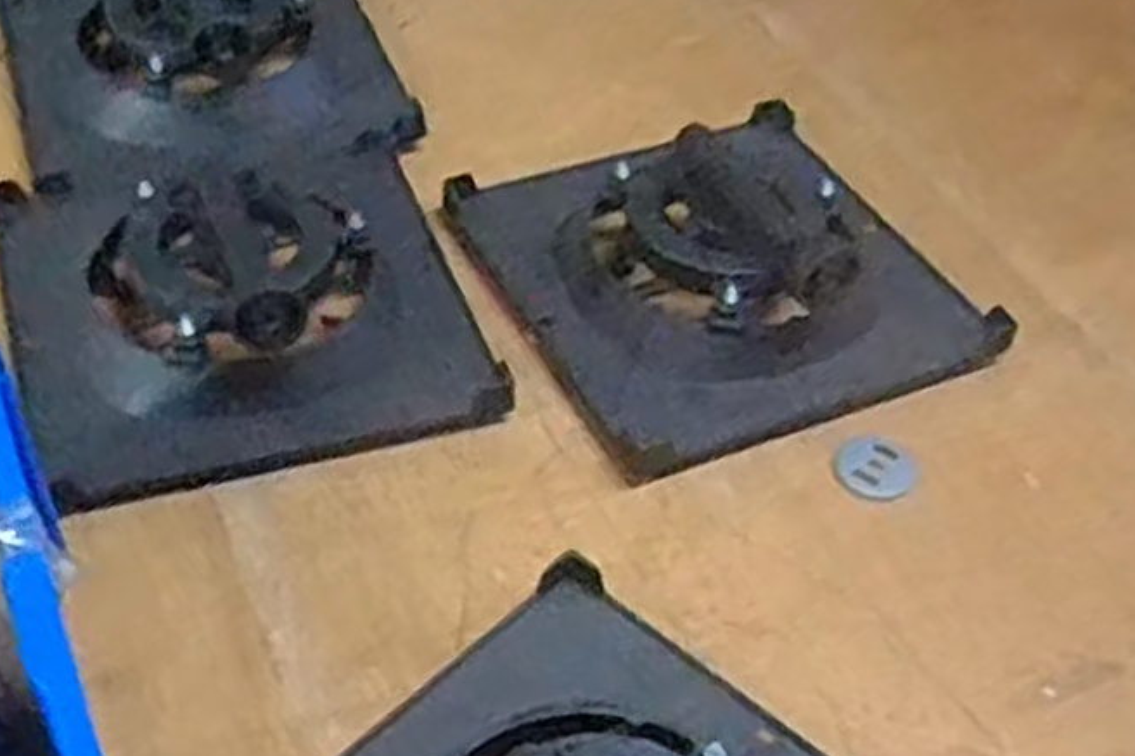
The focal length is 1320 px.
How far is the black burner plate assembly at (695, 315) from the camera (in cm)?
93.9
